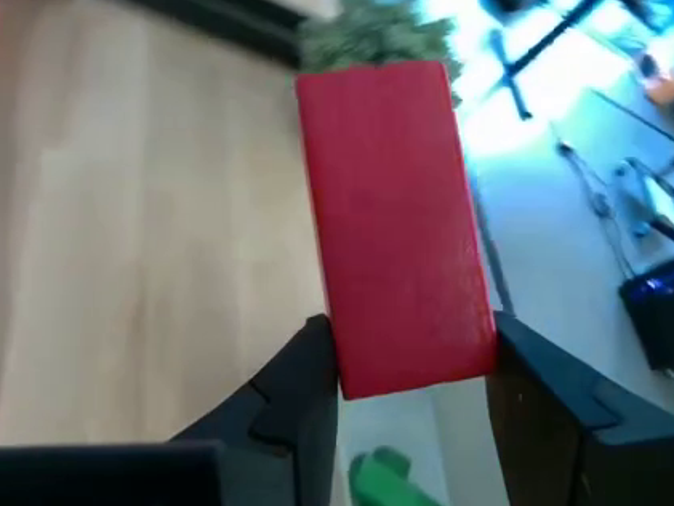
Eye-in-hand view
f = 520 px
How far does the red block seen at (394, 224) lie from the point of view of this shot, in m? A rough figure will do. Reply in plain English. 0.10 m, roughly.
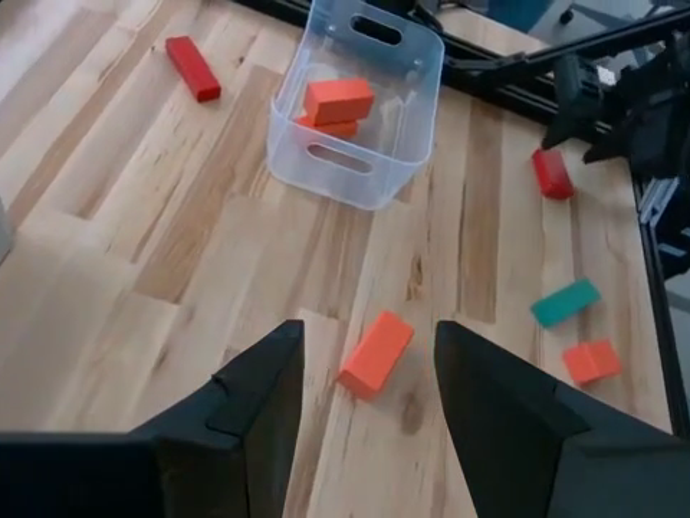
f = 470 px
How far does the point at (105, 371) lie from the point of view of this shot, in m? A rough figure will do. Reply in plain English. 0.32 m, roughly.
